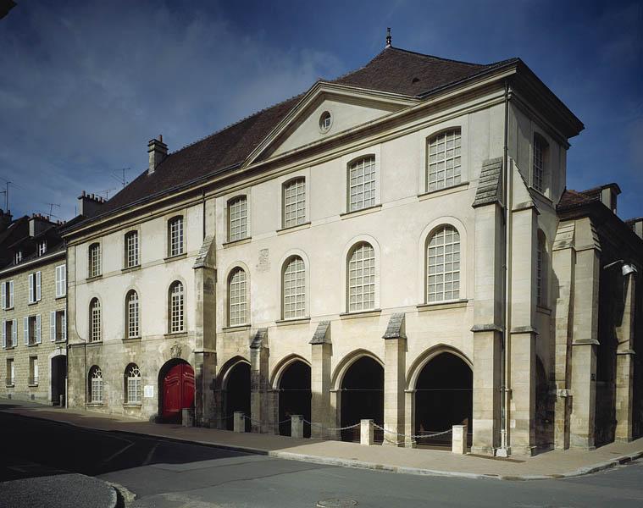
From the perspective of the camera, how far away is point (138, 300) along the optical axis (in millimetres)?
27406

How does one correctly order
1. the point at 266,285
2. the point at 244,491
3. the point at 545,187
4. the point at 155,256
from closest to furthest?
the point at 244,491 → the point at 545,187 → the point at 266,285 → the point at 155,256

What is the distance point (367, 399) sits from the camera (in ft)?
71.3

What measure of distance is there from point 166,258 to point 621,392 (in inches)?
726

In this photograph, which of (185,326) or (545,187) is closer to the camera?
(545,187)

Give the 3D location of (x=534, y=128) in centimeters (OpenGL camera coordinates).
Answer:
(629, 371, -1780)

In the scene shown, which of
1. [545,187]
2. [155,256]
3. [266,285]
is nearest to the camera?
[545,187]

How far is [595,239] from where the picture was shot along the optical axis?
1823 cm

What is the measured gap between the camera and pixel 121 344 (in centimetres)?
2789

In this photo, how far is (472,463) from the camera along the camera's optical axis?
45.2 feet

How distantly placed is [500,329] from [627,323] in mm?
8935

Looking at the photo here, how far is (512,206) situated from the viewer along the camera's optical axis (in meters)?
16.2

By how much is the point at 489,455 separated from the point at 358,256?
7.22 metres

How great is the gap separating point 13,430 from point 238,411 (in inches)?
292

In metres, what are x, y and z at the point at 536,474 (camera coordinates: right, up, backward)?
(4.45, -4.56, -12.48)

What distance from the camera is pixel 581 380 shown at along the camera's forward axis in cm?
1777

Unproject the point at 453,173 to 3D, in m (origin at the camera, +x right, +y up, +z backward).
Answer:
(3.80, 2.30, -17.36)

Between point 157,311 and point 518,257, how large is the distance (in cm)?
1618

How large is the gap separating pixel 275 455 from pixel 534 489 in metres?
6.81

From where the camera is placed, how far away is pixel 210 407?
23016 millimetres

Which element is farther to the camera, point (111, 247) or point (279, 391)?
point (111, 247)

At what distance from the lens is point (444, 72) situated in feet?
61.7
